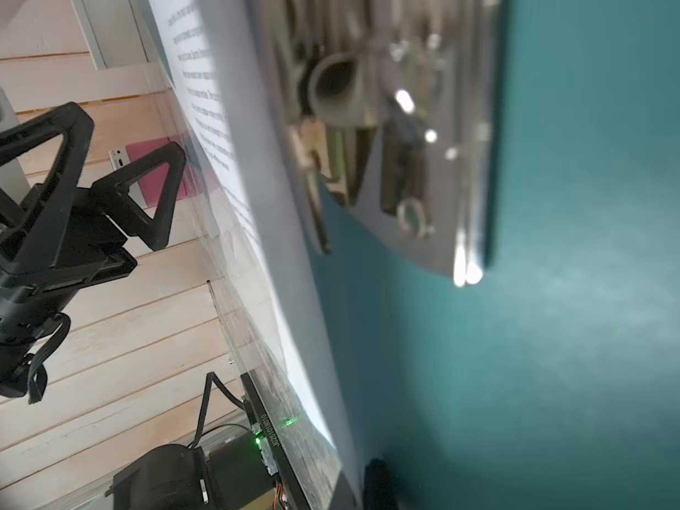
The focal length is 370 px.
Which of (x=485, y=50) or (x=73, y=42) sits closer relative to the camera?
(x=485, y=50)

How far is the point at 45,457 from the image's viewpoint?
0.61 metres

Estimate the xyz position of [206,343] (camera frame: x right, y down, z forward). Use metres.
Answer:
(-0.241, 0.152, 0.678)

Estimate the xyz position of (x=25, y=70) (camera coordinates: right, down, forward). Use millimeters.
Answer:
(-357, -196, 448)

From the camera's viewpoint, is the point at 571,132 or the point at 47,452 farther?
the point at 47,452

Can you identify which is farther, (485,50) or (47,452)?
(47,452)

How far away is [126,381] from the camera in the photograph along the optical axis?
63.2cm

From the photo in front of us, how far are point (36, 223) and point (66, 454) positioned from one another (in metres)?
0.63

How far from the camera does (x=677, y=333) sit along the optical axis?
0.100 ft

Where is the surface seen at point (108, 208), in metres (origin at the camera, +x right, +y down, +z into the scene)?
(-0.177, -0.033, 0.296)

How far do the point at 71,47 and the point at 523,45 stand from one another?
1.891 ft

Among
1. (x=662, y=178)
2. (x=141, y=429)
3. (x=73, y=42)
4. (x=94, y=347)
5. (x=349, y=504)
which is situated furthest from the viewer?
(x=141, y=429)

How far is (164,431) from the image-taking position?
699 millimetres

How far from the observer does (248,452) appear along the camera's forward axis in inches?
14.59

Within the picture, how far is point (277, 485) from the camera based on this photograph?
0.37 meters

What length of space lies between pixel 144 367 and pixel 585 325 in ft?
2.37

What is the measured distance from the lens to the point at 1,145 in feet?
0.64

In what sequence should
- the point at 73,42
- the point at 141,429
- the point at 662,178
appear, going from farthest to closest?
the point at 141,429 > the point at 73,42 > the point at 662,178

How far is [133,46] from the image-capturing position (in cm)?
32.5

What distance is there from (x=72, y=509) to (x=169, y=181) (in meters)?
0.66

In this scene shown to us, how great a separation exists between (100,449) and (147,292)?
29.0 cm

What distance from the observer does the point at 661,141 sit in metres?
0.03
